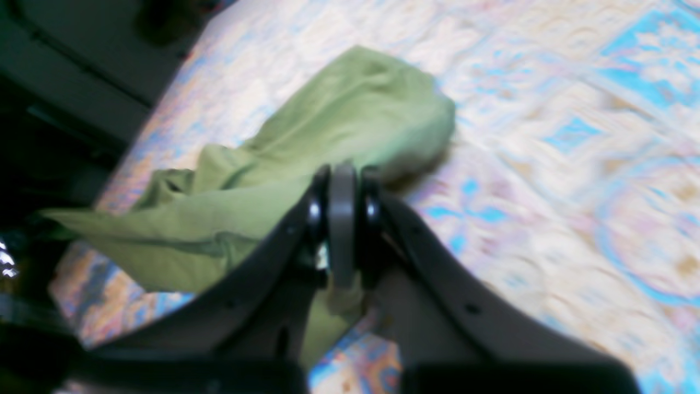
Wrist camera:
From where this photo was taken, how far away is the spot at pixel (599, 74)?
roughly 0.216 metres
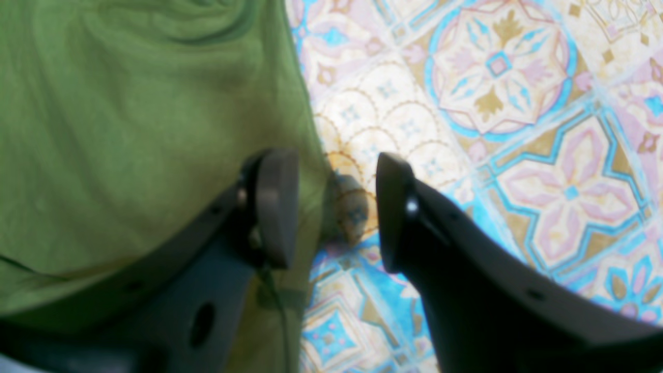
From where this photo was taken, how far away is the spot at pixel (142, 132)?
roughly 0.194 metres
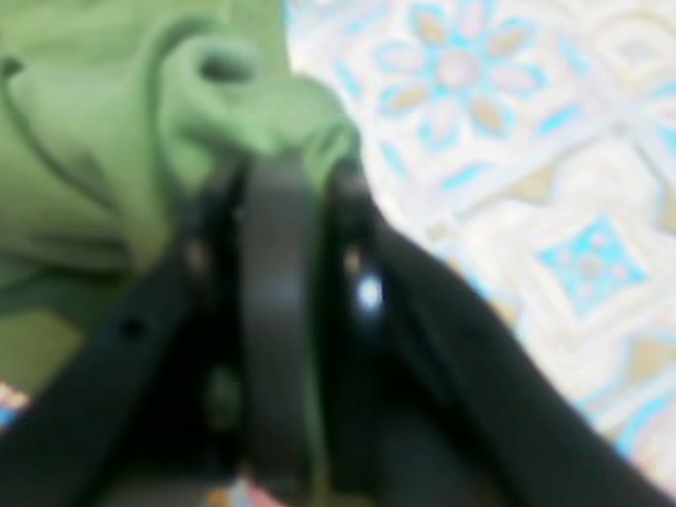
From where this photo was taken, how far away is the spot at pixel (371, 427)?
roughly 0.100 metres
